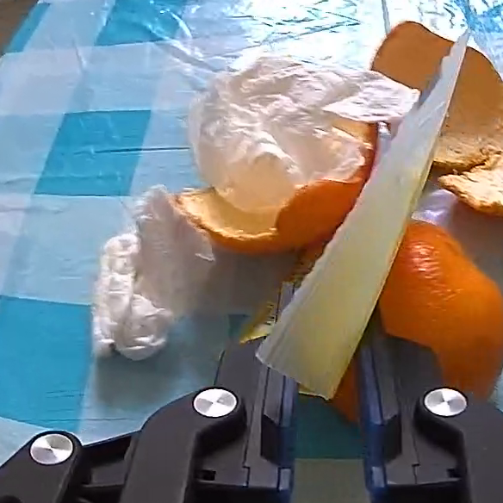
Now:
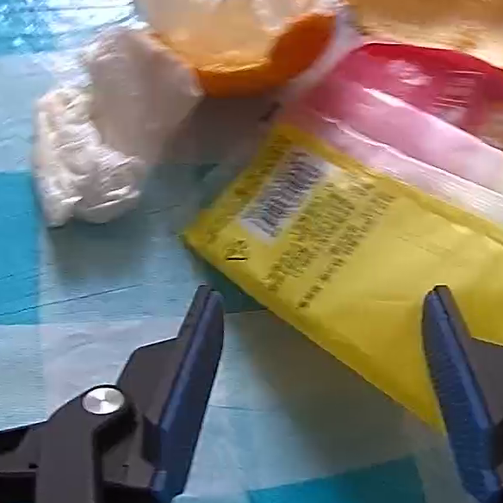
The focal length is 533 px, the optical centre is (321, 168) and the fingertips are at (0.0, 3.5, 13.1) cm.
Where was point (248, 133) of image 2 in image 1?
[276, 288]
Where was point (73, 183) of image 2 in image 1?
[110, 326]
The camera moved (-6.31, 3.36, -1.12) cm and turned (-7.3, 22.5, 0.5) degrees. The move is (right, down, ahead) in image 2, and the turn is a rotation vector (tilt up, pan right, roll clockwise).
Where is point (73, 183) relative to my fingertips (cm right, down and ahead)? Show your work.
In image 1: (110, 326)
Lens distortion: noticeable, but triangulation still works here
Corrected for the turn = (110, 326) rotated by (7.3, -22.5, -0.5) degrees = (-179, 291)
Disparity in x = -179 - 73 = -252 px
Pixels from centre = -179 - 321 = -500 px
Depth = (focal length × move right - pixels from centre × move ahead) / disparity = (533 × (-6.31) - (-500) × (-1.12)) / (-252) = (-3363.23 - 560) / (-252) = -3923.23 / (-252) = 15.6 cm
Right of the camera ≈ -7.9 cm
Down from the camera ≈ 0.5 cm
Offset = (right, down, depth) - fingertips = (-7.9, 0.5, 15.6) - (0.0, 3.5, 13.1) = (-7.9, -3.0, 2.5) cm
Would the fingertips close on that exact spot? no
